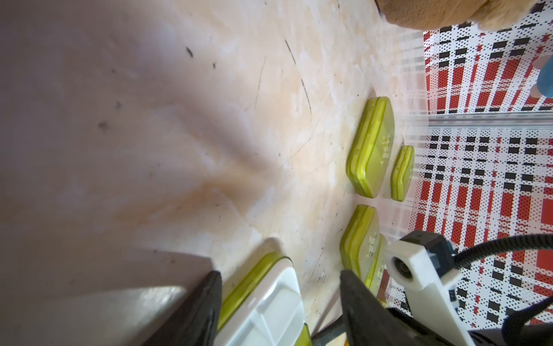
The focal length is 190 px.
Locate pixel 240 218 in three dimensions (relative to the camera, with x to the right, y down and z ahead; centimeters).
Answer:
(-2.0, 2.4, 10.5)

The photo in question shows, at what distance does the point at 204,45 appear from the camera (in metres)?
0.08

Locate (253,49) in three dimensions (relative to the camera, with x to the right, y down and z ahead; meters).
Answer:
(-0.012, -0.057, 0.097)

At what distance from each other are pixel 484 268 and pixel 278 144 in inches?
32.93

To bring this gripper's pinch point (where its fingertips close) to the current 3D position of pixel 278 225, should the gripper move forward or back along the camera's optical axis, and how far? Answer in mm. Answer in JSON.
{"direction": "forward", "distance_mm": 35}

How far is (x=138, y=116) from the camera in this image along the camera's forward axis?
0.216 ft

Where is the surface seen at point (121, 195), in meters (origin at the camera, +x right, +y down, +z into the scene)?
(-0.053, 0.008, 0.065)

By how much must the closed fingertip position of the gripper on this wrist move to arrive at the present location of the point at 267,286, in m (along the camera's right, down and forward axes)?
(-0.006, 0.011, 0.014)

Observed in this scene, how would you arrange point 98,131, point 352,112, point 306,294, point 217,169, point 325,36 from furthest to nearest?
point 352,112, point 306,294, point 325,36, point 217,169, point 98,131

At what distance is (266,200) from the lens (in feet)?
0.39

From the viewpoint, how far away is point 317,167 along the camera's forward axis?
0.522 feet

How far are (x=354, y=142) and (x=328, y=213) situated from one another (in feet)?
0.25

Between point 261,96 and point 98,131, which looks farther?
point 261,96

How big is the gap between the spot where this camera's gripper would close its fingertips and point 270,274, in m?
0.02

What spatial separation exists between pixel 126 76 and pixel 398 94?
37.2cm

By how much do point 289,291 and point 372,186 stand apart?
0.14 meters

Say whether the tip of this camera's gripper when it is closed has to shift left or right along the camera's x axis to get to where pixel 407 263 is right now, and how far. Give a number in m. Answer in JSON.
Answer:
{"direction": "right", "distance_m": 0.109}

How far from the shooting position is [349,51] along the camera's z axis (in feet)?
0.57

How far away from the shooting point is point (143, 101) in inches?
2.62

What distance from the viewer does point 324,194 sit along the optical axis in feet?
0.57

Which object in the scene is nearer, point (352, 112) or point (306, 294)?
point (306, 294)

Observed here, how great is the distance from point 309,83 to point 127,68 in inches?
4.12

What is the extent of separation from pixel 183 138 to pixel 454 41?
702 millimetres

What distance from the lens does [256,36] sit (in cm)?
9.7

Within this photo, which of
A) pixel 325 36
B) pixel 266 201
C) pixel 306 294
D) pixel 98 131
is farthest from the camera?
pixel 306 294

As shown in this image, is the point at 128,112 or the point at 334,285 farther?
the point at 334,285

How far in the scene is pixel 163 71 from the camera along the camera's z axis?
0.228ft
